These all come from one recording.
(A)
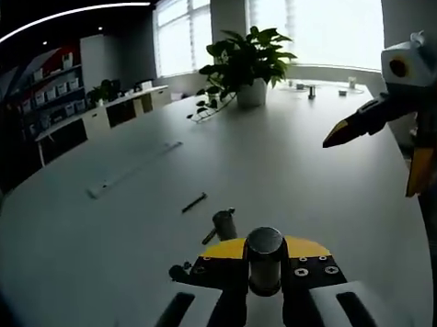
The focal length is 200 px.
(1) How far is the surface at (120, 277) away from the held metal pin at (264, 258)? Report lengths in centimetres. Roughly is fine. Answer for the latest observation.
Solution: 21 centimeters
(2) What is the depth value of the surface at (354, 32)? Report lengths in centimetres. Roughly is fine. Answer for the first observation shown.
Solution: 142 centimeters
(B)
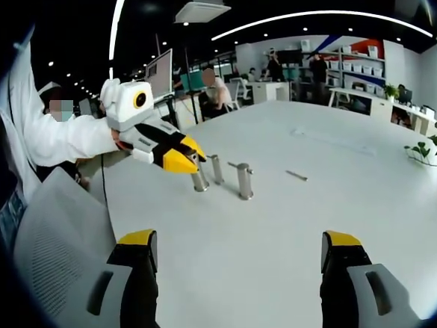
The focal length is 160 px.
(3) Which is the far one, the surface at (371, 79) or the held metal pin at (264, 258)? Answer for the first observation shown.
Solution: the surface at (371, 79)
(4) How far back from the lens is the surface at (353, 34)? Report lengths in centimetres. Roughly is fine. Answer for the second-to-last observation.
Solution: 144 centimeters
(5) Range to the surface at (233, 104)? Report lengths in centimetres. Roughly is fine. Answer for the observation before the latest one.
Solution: 91 centimeters
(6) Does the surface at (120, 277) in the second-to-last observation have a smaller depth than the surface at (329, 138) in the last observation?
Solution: yes
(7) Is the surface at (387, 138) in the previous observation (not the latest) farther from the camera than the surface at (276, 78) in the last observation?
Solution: no
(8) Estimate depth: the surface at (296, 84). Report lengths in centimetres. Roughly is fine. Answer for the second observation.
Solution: 368 centimeters
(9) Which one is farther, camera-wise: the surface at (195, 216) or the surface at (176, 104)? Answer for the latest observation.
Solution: the surface at (176, 104)
